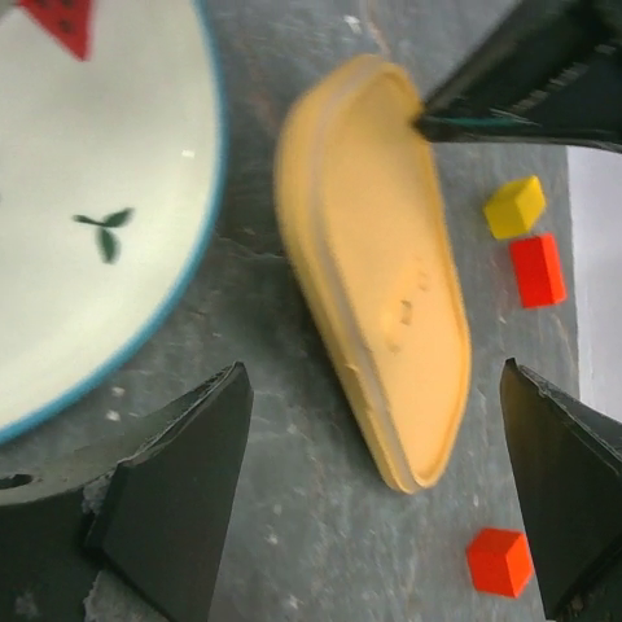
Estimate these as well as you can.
**Question:** The oval tan lunch box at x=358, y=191 — how far ahead of the fingertips along the approach axis, in inches? Round it.
**Answer:** 3 inches

